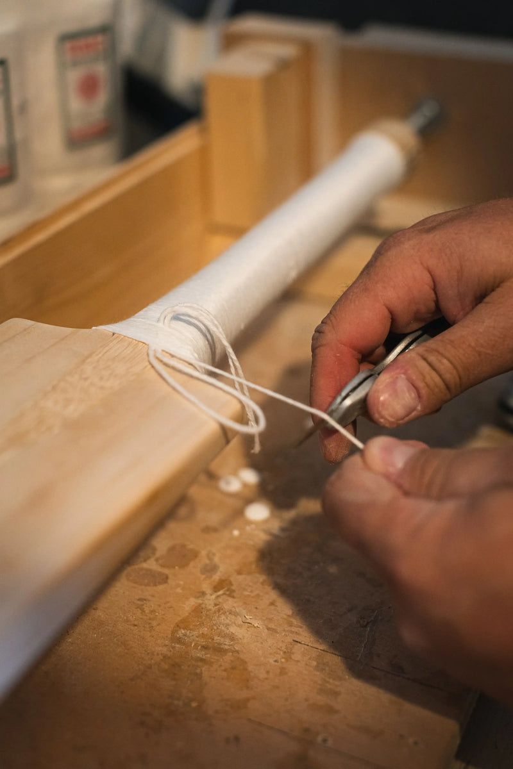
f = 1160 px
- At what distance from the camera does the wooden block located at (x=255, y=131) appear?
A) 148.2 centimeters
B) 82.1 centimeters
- B
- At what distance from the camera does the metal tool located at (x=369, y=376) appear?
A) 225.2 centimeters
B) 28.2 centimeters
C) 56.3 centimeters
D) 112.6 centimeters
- C
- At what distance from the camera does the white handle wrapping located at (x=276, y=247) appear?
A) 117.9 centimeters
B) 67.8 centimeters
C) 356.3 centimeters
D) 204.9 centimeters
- B
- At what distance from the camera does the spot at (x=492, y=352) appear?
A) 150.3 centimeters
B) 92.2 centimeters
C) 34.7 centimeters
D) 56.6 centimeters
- D
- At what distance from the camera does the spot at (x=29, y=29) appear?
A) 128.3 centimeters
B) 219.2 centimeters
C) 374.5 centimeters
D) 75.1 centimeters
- D
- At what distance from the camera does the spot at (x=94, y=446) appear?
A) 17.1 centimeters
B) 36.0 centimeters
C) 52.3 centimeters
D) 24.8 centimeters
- C
